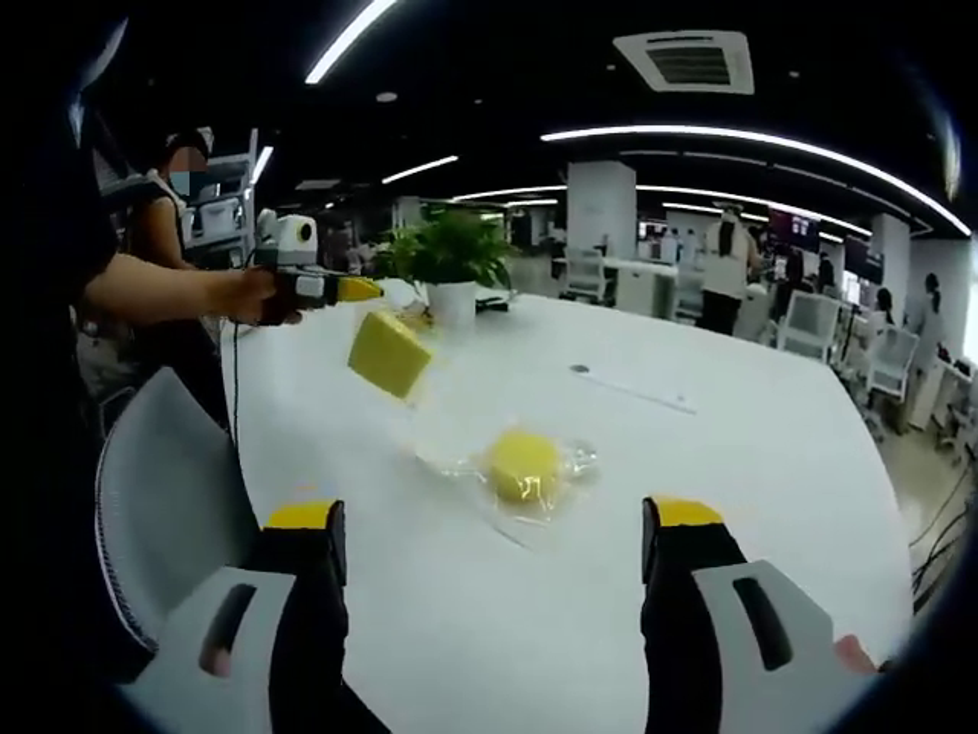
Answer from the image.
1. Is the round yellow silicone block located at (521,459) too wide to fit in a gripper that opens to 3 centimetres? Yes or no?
Yes.
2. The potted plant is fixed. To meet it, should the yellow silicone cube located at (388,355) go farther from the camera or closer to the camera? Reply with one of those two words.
farther
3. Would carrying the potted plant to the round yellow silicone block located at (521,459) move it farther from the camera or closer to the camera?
closer
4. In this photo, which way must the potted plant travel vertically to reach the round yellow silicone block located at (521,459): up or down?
down
